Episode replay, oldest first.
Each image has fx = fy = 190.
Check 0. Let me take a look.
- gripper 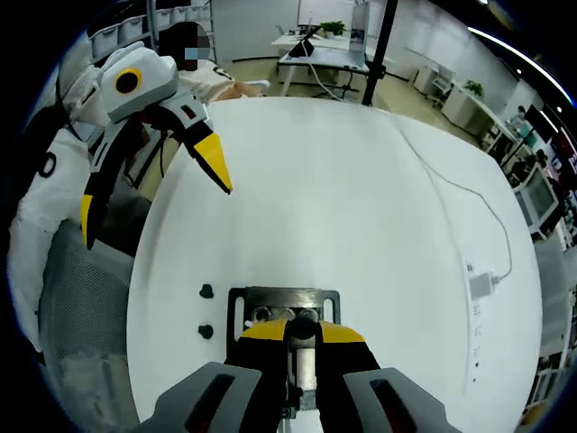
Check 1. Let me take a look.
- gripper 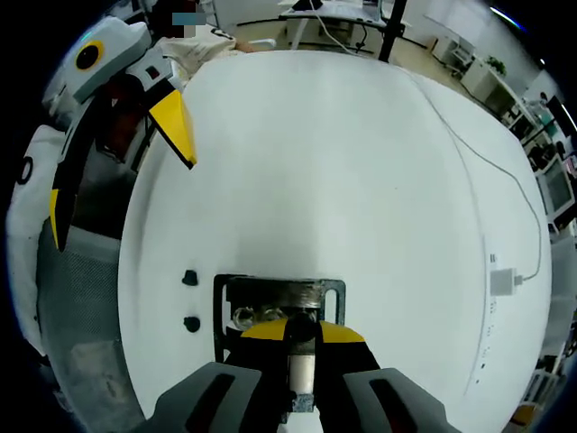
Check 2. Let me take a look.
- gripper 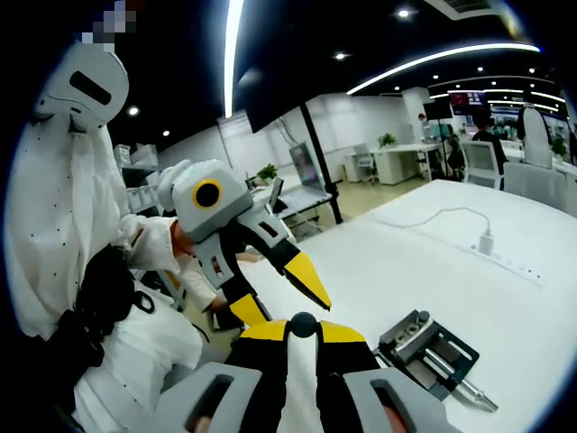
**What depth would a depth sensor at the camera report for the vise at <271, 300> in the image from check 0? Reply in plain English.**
The distance from the camera to the vise at <271, 300> in the image from check 0 is 7.1 in.

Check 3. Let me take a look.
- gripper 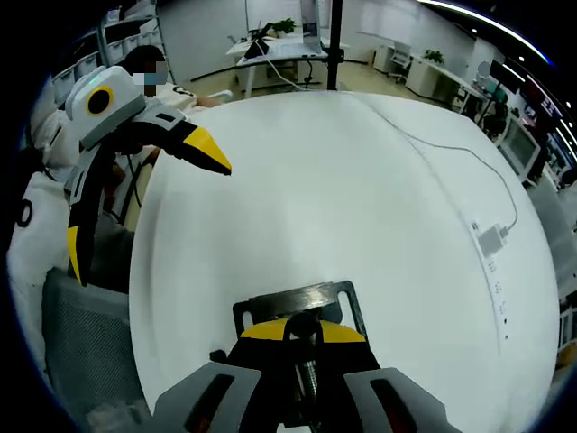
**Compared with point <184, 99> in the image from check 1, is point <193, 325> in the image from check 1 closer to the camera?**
yes

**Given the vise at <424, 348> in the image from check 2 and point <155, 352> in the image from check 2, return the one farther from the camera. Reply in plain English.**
Checking the vise at <424, 348> in the image from check 2 against point <155, 352> in the image from check 2, the farther from the camera turns out to be the vise at <424, 348> in the image from check 2.

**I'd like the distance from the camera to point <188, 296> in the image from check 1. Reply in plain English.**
In camera coordinates, point <188, 296> in the image from check 1 has a depth of 7.2 in.

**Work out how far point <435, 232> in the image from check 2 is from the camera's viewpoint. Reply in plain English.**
Seen from the camera, point <435, 232> in the image from check 2 lies at a depth of 19.4 in.

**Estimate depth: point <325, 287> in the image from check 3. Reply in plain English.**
Relative to the camera, point <325, 287> in the image from check 3 sits at a depth of 6.5 in.

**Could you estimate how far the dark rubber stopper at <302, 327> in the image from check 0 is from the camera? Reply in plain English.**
The camera sees the dark rubber stopper at <302, 327> in the image from check 0 at a depth of 4.5 in.

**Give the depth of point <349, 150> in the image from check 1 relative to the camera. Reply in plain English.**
The estimated depth of point <349, 150> in the image from check 1 from the camera is 9.1 in.

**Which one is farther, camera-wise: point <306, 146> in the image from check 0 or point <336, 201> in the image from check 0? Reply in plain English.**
Between point <306, 146> in the image from check 0 and point <336, 201> in the image from check 0, the greater distance from the camera belongs to point <306, 146> in the image from check 0.

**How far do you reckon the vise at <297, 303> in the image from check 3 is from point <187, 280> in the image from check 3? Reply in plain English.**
The vise at <297, 303> in the image from check 3 and point <187, 280> in the image from check 3 are 5.9 in apart.

